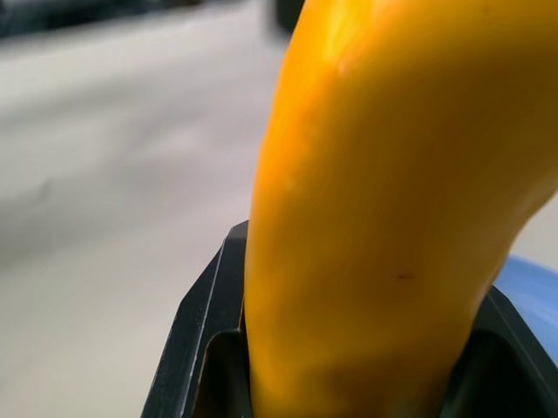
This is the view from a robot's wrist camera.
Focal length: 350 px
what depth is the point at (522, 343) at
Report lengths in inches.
2 inches

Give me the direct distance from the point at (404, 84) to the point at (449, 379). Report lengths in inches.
2 inches

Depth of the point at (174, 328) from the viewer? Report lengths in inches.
2 inches

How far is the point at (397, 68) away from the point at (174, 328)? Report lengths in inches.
2 inches

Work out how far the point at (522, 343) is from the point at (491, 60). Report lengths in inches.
2 inches

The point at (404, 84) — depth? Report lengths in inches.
2 inches

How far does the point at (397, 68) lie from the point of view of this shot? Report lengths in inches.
2 inches

